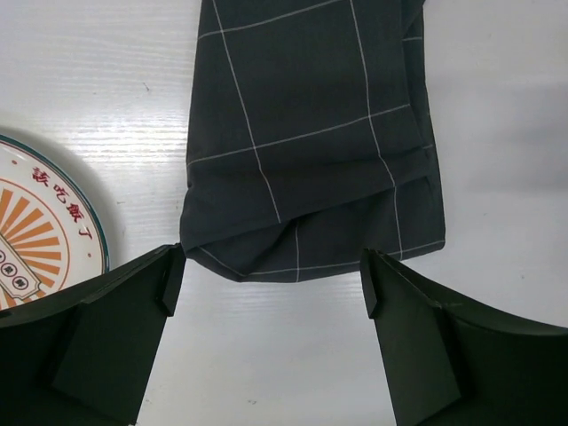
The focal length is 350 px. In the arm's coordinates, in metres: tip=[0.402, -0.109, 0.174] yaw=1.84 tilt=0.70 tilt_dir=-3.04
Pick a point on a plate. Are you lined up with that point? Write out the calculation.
Plate: pixel (54, 248)
Spot straight below the gripper: (254, 206)
Offset right in the image: about -0.167 m
Offset up in the image: about -0.039 m
Image right, in the arm's axes = (cos(yaw), sin(yaw)) = (cos(1.84), sin(1.84)) = (-0.266, 0.964)
Image up, in the arm's axes = (-sin(yaw), cos(yaw)) = (-0.964, -0.266)
Move = offset right * image right + offset up * image up = -0.167 * (-0.266, 0.964) + (-0.039) * (-0.964, -0.266) = (0.082, -0.151) m
Target = tip + move = (0.402, -0.109) + (0.082, -0.151) = (0.484, -0.260) m
Length of the move = sqrt(0.082^2 + (-0.151)^2) = 0.172 m
Lined up (within 0.02 m)? 0.172 >= 0.02, so no
